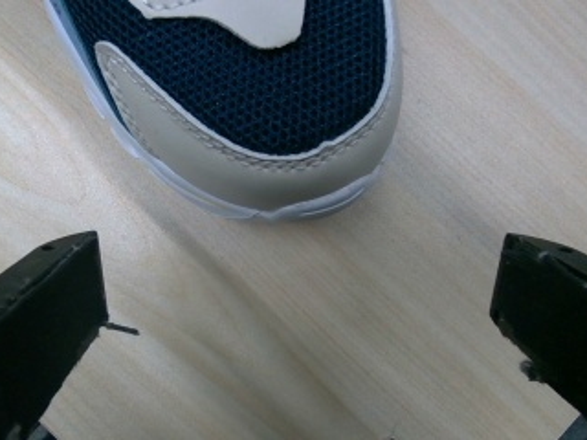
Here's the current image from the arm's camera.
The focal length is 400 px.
viewer distance to the point at (266, 151): 0.085 metres
real distance the point at (316, 376) to the point at (121, 268): 0.074 metres
farther from viewpoint the point at (19, 110) vs the point at (167, 24): The point at (19, 110)
lens-to-point at (375, 107) distance: 0.087 metres
sensor-to-point at (483, 200) distance: 0.139 metres
lens-to-point at (121, 268) distance: 0.128 metres
